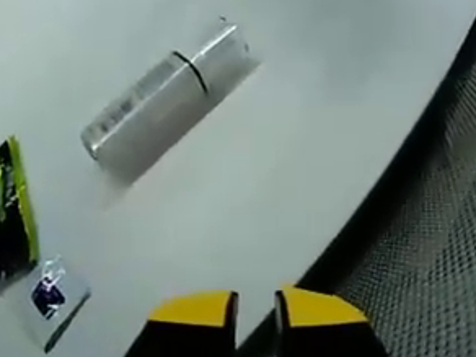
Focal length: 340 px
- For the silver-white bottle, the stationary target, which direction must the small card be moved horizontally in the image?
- right
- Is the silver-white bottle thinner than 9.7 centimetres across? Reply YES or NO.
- YES
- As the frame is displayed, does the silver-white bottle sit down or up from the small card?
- up
